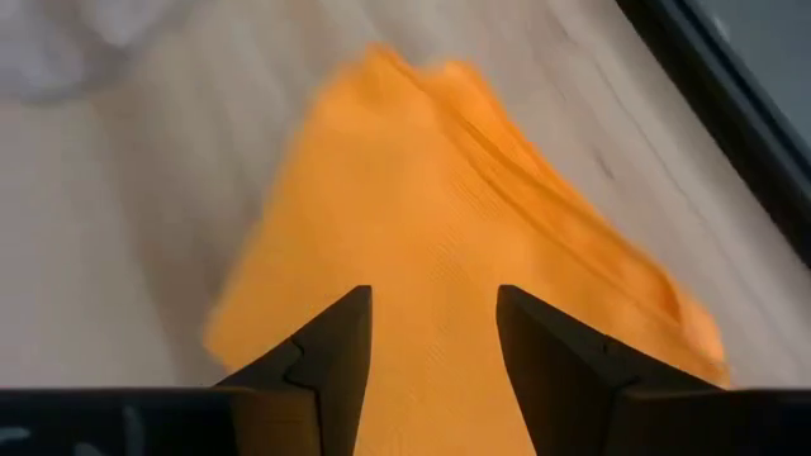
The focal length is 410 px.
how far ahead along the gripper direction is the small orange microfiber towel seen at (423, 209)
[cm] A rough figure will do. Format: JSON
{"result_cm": 8}
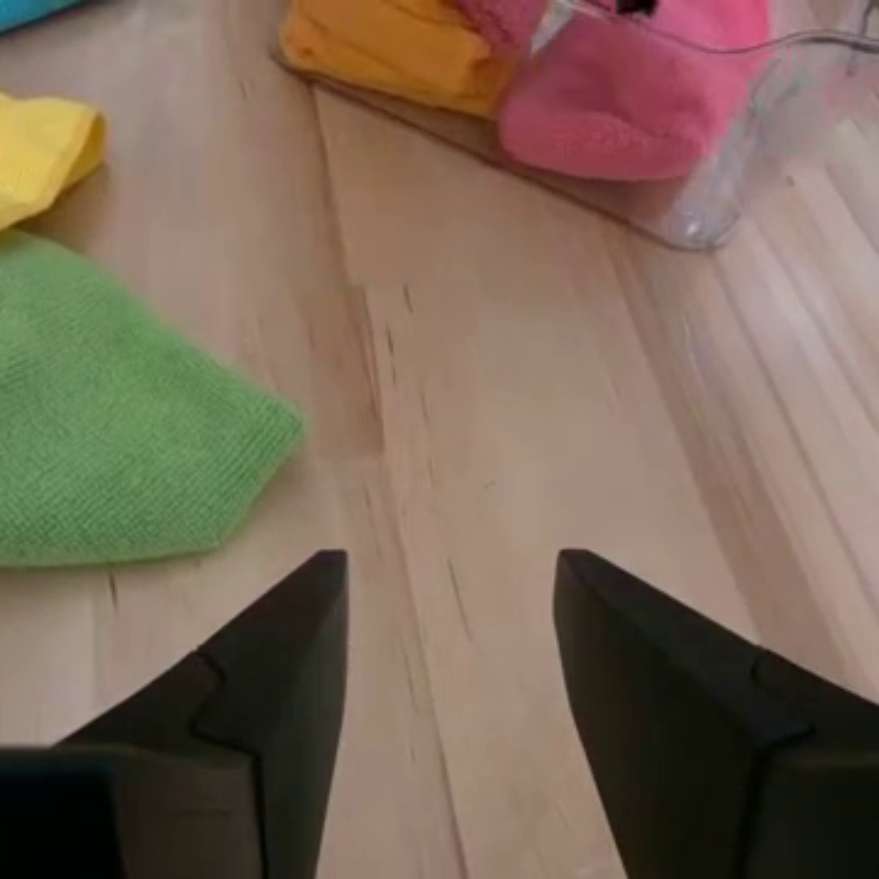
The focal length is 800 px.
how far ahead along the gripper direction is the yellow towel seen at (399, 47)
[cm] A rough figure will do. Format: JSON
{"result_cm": 28}
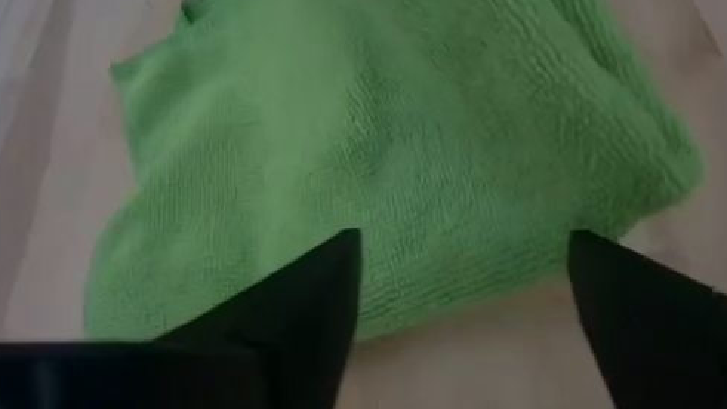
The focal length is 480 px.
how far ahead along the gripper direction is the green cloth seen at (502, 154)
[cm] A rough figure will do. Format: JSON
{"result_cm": 3}
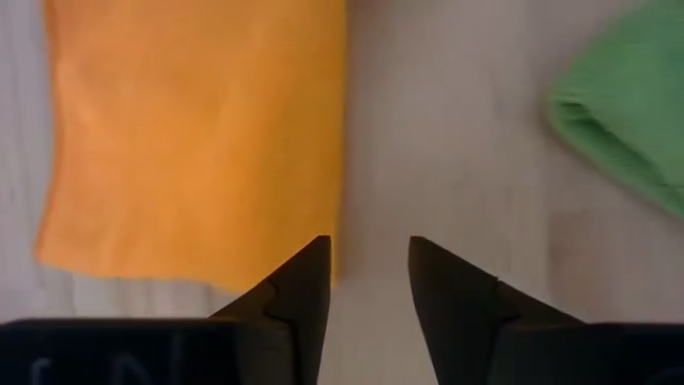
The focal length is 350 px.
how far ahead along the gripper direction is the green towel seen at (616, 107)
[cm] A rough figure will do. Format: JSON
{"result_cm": 2}
